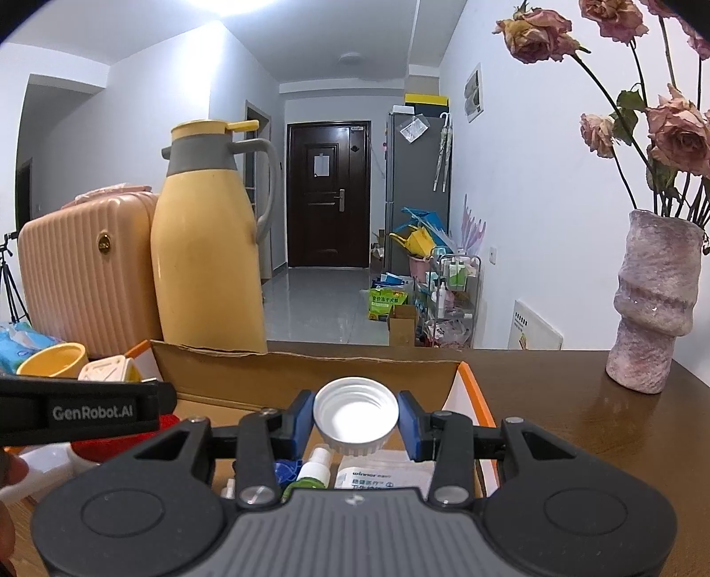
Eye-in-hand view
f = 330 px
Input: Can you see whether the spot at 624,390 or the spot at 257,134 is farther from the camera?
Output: the spot at 257,134
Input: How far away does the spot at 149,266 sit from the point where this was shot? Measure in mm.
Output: approximately 358 mm
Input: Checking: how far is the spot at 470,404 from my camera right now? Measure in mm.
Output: approximately 236 mm
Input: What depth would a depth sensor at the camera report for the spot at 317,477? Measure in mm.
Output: approximately 208 mm
